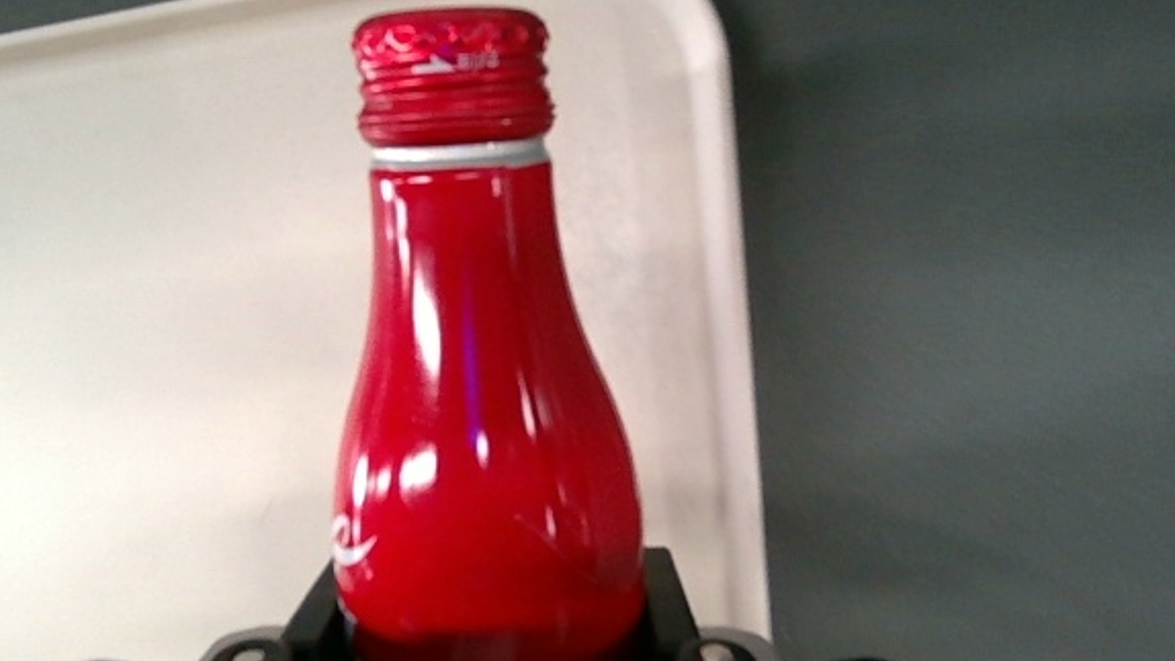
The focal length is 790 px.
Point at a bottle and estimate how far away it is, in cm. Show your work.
Location: (486, 498)
Edge pixels: (351, 406), (613, 406)
Span in pixels = 613 - 351 = 262 px
Physical span ≈ 4.0 cm
Depth = focal length × physical span / span in pixels = 790 × 4.0 / 262 = 12.1 cm
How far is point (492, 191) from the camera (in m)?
0.11
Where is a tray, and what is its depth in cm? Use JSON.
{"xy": [162, 492], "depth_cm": 24.2}
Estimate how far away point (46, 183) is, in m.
0.23
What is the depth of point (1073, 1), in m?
0.17
